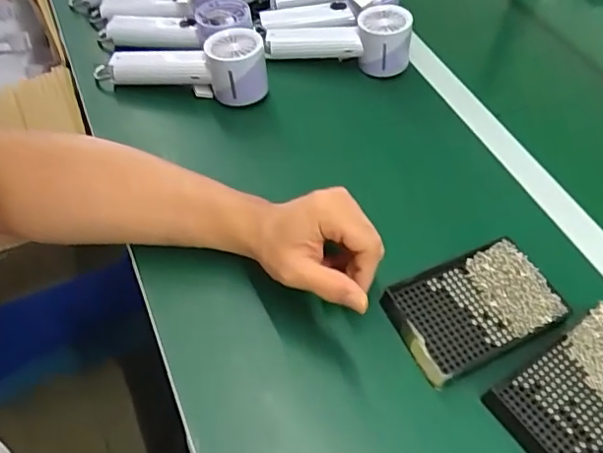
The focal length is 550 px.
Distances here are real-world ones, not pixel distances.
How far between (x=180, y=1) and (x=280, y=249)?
0.384 metres

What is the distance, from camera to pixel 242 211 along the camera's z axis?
1.477 ft

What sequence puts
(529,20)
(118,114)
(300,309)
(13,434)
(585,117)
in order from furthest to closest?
(529,20), (585,117), (118,114), (13,434), (300,309)

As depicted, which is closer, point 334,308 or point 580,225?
point 334,308

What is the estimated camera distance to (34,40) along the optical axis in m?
0.902

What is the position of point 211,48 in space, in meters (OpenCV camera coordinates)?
(-0.095, -0.187, 0.578)

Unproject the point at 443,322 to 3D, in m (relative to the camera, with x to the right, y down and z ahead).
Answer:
(0.119, 0.081, 0.461)

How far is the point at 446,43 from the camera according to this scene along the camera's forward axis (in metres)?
1.272

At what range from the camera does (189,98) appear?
628mm

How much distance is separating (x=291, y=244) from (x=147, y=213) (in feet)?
0.409

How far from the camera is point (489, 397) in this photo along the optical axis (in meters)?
0.423

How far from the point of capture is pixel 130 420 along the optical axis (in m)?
0.555

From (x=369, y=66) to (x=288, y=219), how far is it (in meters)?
0.326

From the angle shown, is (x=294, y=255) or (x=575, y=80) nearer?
(x=294, y=255)

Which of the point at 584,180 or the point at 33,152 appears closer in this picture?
the point at 33,152

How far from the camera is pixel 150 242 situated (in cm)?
47.6

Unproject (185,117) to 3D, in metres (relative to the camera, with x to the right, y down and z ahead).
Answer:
(-0.133, -0.125, 0.632)

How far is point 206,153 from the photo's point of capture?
65.1 centimetres

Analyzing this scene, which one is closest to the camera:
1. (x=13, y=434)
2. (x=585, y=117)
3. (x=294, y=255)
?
(x=294, y=255)

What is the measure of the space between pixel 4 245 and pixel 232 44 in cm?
31.0

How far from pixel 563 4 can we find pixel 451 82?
56.9 centimetres

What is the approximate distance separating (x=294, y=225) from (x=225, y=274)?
0.089m

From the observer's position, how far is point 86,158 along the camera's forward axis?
45.1cm
